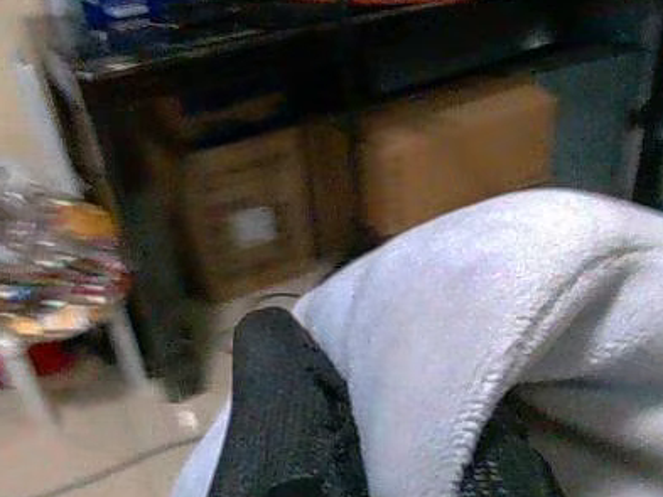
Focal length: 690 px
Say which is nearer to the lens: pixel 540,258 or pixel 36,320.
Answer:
pixel 540,258
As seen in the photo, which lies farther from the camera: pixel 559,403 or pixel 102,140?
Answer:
pixel 102,140
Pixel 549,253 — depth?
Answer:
2.7 in
